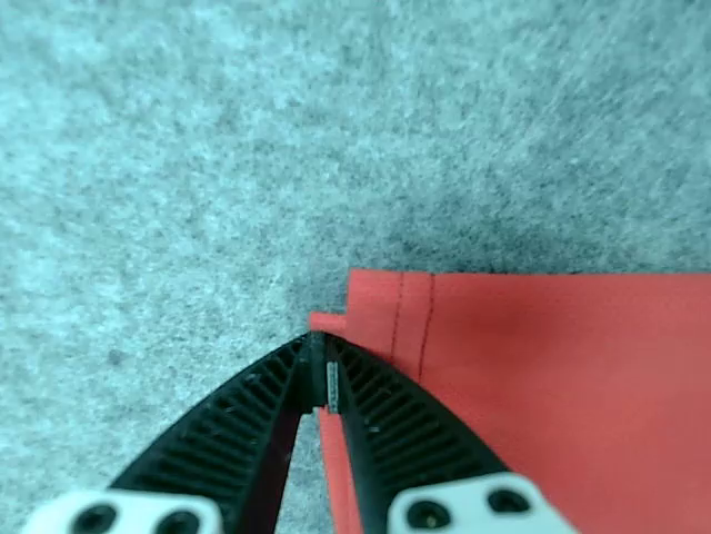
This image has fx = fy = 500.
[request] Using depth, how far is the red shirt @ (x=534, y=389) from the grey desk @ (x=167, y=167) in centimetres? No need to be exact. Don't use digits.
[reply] ten centimetres
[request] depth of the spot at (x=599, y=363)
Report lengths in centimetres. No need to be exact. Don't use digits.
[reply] twelve centimetres
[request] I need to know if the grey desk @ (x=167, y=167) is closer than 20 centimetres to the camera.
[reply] yes
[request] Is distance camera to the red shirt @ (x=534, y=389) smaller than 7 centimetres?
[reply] no
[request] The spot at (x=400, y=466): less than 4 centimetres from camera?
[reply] no
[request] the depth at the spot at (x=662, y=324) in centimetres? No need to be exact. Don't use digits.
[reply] eleven centimetres
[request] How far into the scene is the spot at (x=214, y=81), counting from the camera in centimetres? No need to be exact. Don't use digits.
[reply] nine centimetres
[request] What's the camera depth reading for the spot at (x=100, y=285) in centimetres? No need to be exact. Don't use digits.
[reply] eleven centimetres
